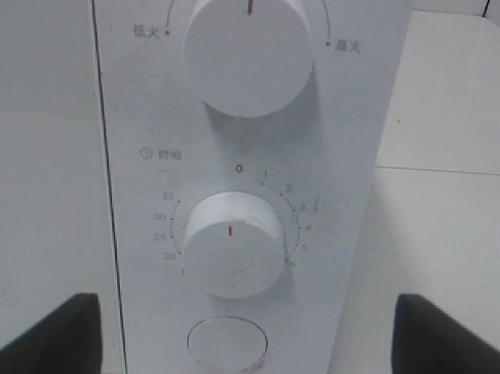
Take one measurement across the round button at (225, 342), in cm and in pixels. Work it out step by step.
Actual size ~ 3.6 cm
Endpoints: (190, 331), (264, 356)
Size in the image = sqrt((264 - 190)**2 + (356 - 331)**2) = 78 px
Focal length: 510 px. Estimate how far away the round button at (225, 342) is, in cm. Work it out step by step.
Distance from the camera = focal length * actual size / size in the image = 510 * 3.6 / 78 = 23.5 cm
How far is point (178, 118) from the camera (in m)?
0.172
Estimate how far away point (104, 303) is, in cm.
21.8
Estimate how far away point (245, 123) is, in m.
0.172
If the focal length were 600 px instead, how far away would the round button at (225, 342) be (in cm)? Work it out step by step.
Distance from the camera = focal length * actual size / size in the image = 600 * 3.6 / 78 = 27.7 cm
